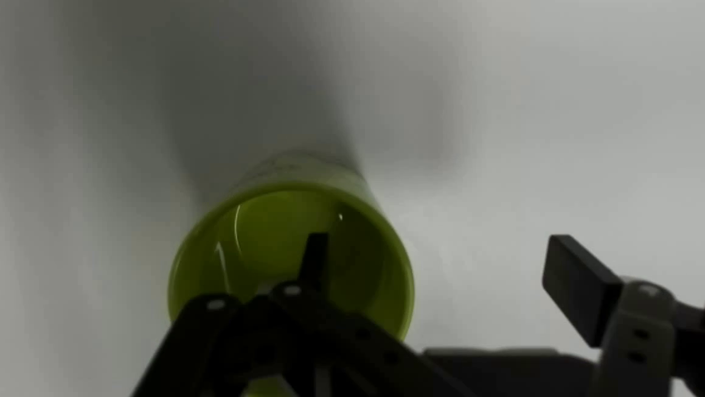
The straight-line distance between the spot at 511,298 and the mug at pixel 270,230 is 14.1 cm.
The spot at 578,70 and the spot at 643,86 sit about 3.8 cm from each other.
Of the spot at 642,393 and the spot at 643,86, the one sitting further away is the spot at 643,86.
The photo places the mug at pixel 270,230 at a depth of 23.1 cm.
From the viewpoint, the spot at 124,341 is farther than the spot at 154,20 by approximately 3.8 cm.
